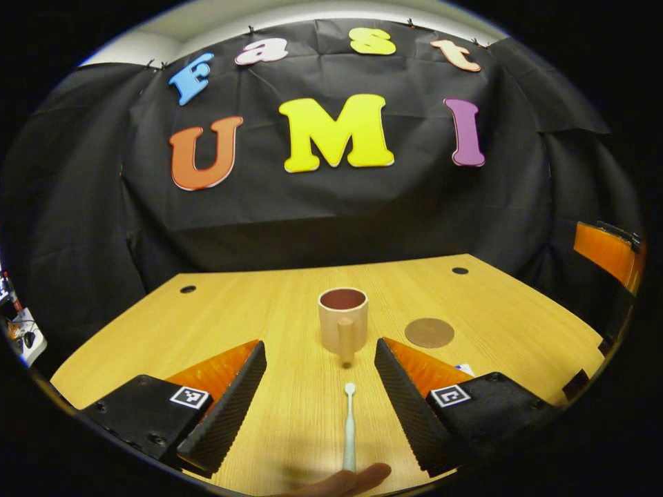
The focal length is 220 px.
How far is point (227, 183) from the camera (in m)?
0.62
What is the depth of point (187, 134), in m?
0.57
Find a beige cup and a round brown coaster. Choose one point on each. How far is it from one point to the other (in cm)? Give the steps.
Beige cup: pixel (342, 301), depth ~ 34.3 cm
Round brown coaster: pixel (427, 332), depth ~ 33.1 cm
Offset in the image plane ~ 16.7 cm
Depth offset = 34.3 - 33.1 = 1.2 cm
Total distance = sqrt(offset in the image plane**2 + depth offset**2) = sqrt(16.7**2 + 1.2**2) = 16.7 cm
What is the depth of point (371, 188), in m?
0.62
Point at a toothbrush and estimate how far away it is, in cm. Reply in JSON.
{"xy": [351, 385], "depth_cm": 23.9}
